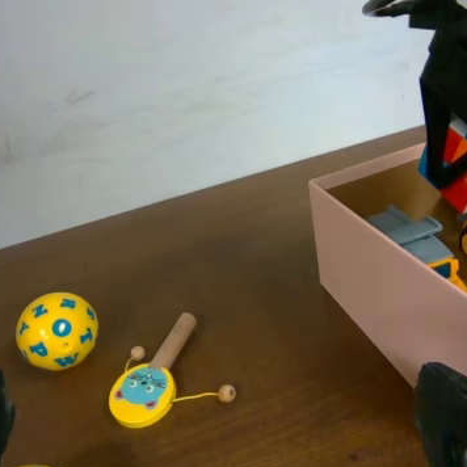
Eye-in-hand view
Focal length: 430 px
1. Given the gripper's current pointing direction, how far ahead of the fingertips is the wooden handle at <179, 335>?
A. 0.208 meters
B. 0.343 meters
A
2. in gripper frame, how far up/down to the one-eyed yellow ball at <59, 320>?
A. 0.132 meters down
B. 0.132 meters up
A
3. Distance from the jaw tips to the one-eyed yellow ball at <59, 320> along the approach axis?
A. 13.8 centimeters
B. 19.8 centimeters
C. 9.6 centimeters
B
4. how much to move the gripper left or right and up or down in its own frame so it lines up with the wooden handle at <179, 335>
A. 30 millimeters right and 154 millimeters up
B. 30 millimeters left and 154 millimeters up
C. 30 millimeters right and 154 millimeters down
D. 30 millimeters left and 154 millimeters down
D
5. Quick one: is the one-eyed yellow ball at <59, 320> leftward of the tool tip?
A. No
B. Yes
B
